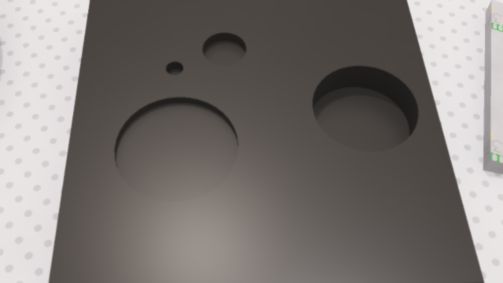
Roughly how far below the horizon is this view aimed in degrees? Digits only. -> 57
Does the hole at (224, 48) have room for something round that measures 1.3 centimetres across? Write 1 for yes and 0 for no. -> 1
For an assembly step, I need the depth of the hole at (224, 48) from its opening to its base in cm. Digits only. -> 0.6
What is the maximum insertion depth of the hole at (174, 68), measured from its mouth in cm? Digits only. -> 0.6
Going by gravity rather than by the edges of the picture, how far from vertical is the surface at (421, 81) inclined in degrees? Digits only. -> 90
